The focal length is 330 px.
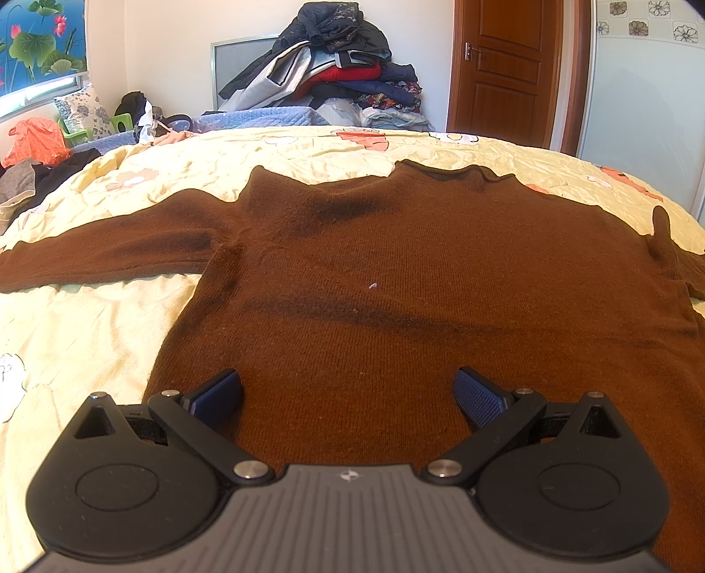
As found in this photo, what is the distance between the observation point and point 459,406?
0.128 meters

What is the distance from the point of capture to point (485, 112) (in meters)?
2.044

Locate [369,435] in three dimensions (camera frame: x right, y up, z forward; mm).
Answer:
(8, -56, 122)

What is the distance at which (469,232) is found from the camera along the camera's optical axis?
25.5 cm

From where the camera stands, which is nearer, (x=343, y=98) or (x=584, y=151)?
(x=584, y=151)

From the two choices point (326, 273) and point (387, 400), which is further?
point (326, 273)

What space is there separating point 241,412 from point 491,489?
0.108 metres

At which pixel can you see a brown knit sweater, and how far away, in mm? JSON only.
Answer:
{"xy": [397, 265], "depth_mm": 212}

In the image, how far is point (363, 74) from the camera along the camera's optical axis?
5.213 feet

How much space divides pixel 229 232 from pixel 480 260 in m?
0.185

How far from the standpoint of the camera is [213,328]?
0.165 metres

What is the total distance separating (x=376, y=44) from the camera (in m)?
1.484

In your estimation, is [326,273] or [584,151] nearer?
[326,273]

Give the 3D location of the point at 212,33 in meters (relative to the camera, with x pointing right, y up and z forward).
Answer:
(-1.031, 1.972, 1.757)

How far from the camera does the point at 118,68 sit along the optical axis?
68.57 inches

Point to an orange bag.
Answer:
[38,143]

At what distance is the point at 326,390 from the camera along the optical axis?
13.9 centimetres

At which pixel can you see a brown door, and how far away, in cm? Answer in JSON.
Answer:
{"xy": [502, 66], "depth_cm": 180.4}

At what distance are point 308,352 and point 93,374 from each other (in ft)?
0.407

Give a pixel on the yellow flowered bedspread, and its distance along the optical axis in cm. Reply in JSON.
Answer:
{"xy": [88, 318], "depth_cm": 17.3}

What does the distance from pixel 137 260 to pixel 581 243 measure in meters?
0.379
